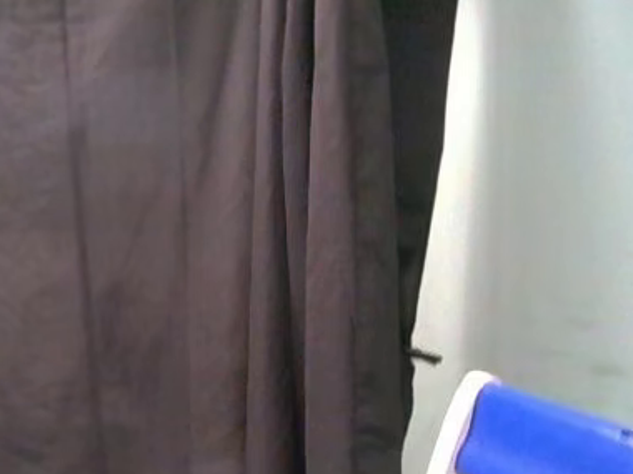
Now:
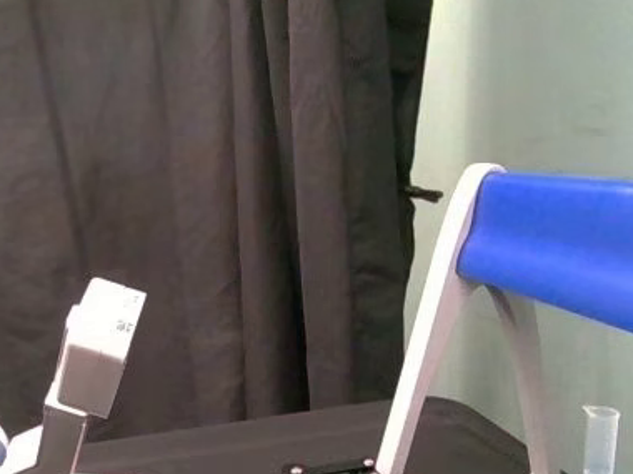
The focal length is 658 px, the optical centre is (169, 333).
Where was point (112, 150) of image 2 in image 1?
[133, 289]
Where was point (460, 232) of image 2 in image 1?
[459, 433]
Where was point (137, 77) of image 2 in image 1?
[163, 227]
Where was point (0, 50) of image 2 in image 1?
[40, 191]
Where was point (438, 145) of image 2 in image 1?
[439, 315]
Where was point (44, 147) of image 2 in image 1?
[69, 280]
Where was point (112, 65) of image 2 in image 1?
[141, 214]
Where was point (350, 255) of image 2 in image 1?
[353, 417]
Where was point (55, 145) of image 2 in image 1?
[80, 280]
